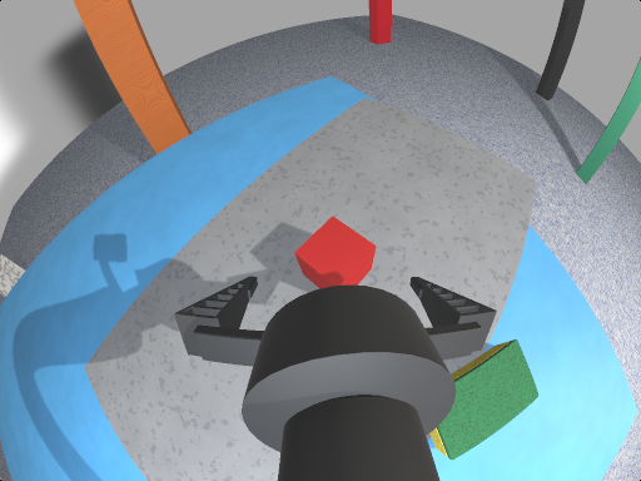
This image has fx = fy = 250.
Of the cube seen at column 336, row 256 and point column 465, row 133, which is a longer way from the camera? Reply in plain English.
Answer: Point column 465, row 133, by depth.
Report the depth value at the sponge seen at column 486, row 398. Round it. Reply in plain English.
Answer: 0.15 m, roughly.
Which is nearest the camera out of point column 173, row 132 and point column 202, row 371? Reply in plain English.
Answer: Point column 202, row 371 is closest.
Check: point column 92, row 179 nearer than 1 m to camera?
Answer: No
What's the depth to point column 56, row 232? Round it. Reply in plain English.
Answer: That's 1.32 m.
